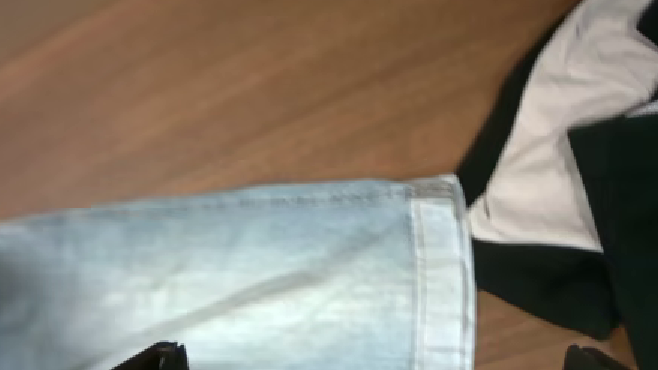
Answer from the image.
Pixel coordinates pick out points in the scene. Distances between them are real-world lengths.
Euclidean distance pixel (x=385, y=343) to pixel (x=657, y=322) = 18 centimetres
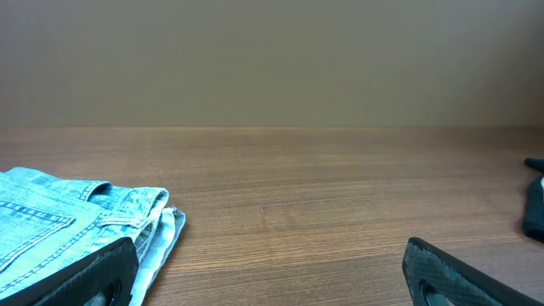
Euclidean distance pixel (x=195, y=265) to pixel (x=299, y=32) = 46 centimetres
